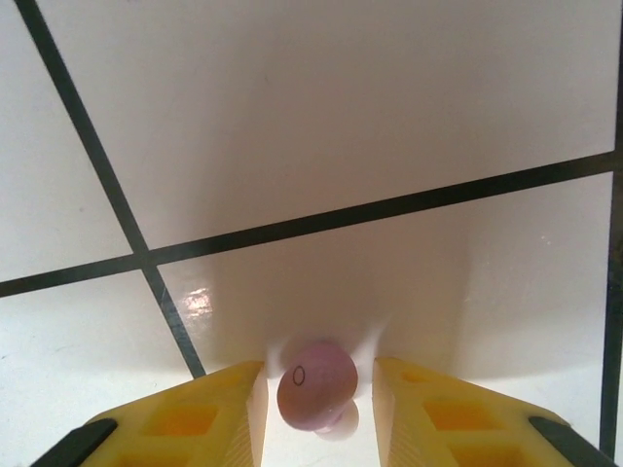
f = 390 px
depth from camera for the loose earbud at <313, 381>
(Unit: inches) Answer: The loose earbud at <313, 381> sits about 3.3 inches away.
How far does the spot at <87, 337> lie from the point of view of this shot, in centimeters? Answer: The spot at <87, 337> sits about 9.8 centimeters away.
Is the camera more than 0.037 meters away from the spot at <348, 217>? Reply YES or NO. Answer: YES.
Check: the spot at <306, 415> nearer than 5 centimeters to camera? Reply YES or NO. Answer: NO.
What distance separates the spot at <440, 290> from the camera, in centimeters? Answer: Close to 8.5 centimeters.
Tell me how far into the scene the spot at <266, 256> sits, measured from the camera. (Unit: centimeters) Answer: 8.5 centimeters.
